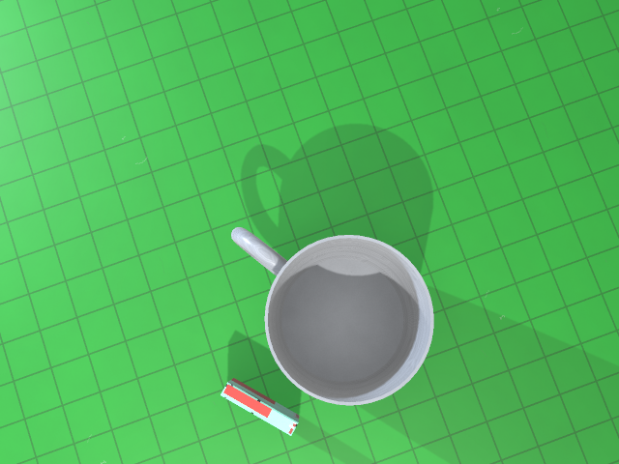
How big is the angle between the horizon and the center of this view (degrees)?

82

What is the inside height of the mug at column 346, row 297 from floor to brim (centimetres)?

8

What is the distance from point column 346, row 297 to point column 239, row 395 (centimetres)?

10

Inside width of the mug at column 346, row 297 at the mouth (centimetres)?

9

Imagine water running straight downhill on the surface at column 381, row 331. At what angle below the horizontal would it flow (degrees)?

0

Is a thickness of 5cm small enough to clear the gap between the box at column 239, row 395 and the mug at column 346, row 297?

no

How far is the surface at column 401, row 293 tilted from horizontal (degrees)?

83

